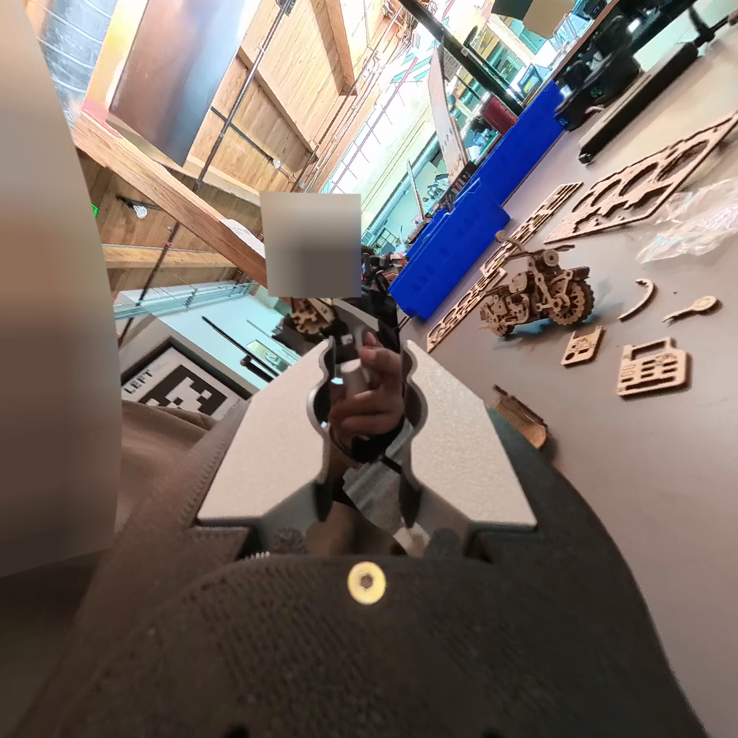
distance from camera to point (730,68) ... 283 mm
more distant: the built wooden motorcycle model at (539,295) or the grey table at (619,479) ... The built wooden motorcycle model
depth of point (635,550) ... 119 mm
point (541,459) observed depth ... 77 mm
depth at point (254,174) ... 4693 mm
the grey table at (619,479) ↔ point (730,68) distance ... 416 mm
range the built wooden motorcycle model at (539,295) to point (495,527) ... 246 mm
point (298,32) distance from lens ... 3627 mm
